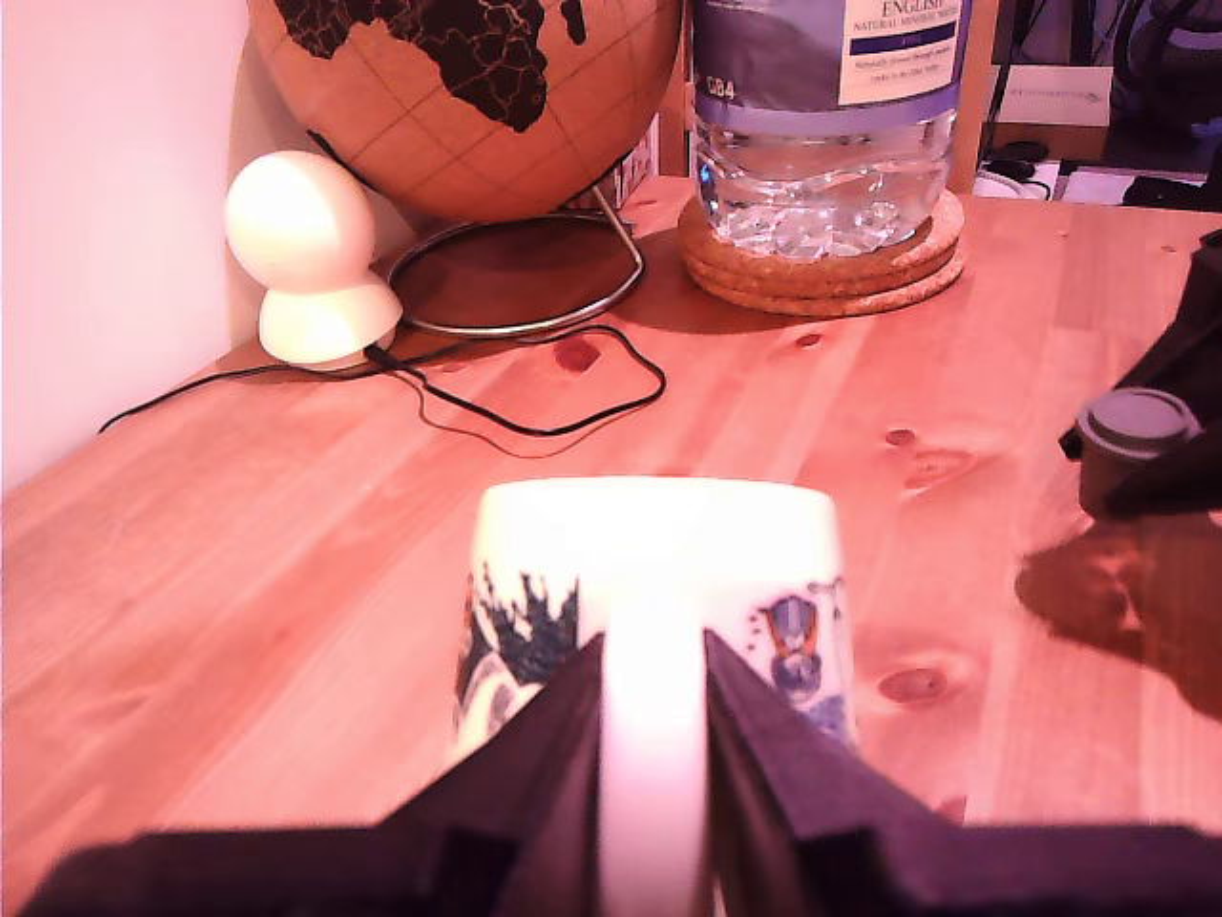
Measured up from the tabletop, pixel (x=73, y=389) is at 0.027 meters.
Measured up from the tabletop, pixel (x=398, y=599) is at 0.000 meters.
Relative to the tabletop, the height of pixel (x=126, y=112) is 0.150 meters.
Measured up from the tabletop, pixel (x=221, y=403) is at 0.000 meters.
